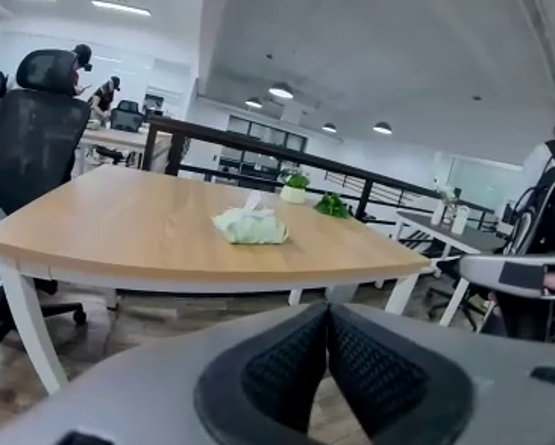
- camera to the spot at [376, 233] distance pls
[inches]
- Approximately 38.4 inches
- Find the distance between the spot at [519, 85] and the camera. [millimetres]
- Approximately 2315 millimetres
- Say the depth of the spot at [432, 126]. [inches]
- Approximately 198.8 inches
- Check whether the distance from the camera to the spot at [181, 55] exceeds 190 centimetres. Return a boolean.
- True
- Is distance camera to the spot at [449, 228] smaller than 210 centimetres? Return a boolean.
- True
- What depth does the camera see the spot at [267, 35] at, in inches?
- Approximately 144.2 inches
